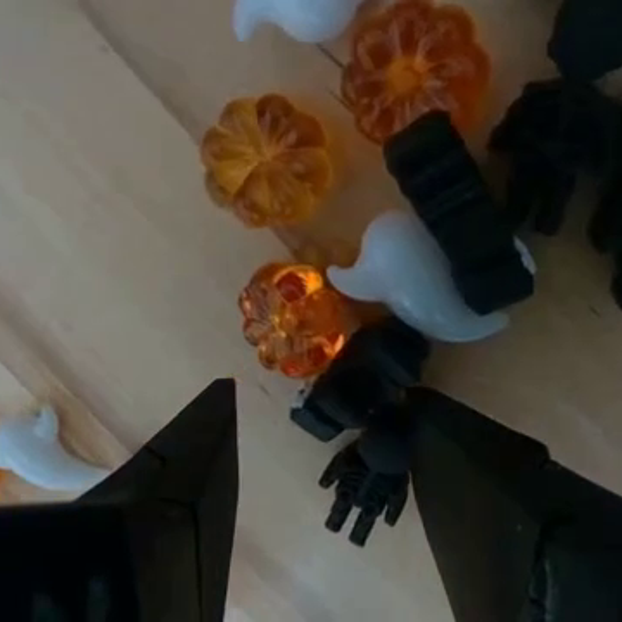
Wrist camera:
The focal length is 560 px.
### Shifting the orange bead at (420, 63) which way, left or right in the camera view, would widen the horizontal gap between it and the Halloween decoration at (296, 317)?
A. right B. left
A

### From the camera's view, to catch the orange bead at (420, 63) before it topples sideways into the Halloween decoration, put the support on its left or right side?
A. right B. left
B

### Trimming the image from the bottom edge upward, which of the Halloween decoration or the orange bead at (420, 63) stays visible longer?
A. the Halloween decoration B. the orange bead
B

